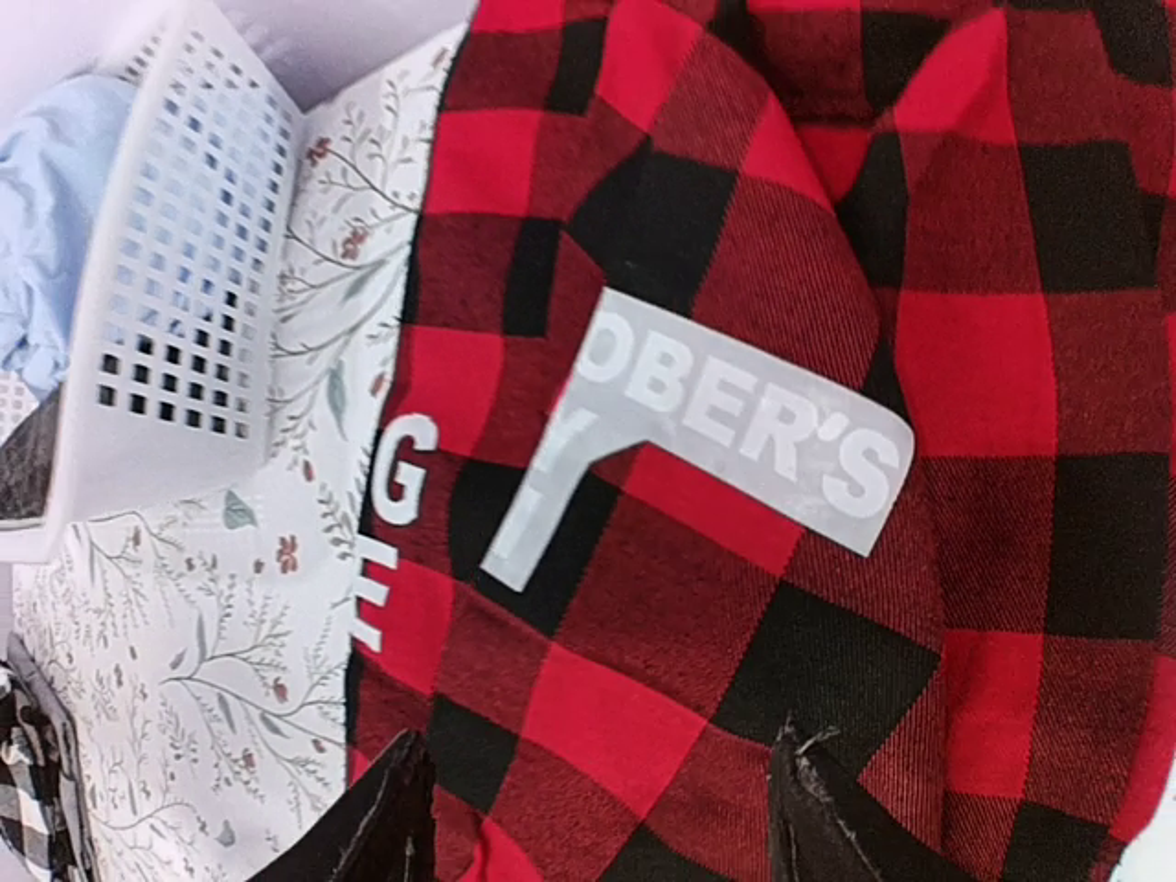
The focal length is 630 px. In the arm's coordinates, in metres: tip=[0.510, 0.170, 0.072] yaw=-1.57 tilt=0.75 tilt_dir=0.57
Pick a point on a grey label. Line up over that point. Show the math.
Grey label: at (811, 449)
Going straight down, the gripper lands at: (676, 705)
Error right in the image: about 0.031 m
Error up in the image: about 0.052 m
Image right, in the arm's axes = (cos(yaw), sin(yaw)) = (cos(-1.57), sin(-1.57)) = (0.001, -1.000)
Image up, in the arm's axes = (-sin(yaw), cos(yaw)) = (1.000, 0.001)
Move = error right * image right + error up * image up = 0.031 * (0.001, -1.000) + 0.052 * (1.000, 0.001) = (0.052, -0.031) m
New position = tip + move = (0.510, 0.170) + (0.052, -0.031) = (0.562, 0.139) m
Distance to move = sqrt(0.052^2 + (-0.031)^2) = 0.061 m
Lined up before moving (within 0.02 m)? 0.061 >= 0.02, so no
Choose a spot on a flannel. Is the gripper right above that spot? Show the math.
Flannel: at (908, 197)
Going straight down, the gripper lands at: (676, 705)
Error right in the image: about 0.060 m
Error up in the image: about 0.107 m
Image right, in the arm's axes = (cos(yaw), sin(yaw)) = (cos(-1.57), sin(-1.57)) = (0.001, -1.000)
Image up, in the arm's axes = (-sin(yaw), cos(yaw)) = (1.000, 0.001)
Move = error right * image right + error up * image up = 0.060 * (0.001, -1.000) + 0.107 * (1.000, 0.001) = (0.107, -0.060) m
New position = tip + move = (0.510, 0.170) + (0.107, -0.060) = (0.617, 0.110) m
Distance to move = sqrt(0.107^2 + (-0.060)^2) = 0.123 m
Lined up (within 0.02 m)? 0.123 >= 0.02, so no
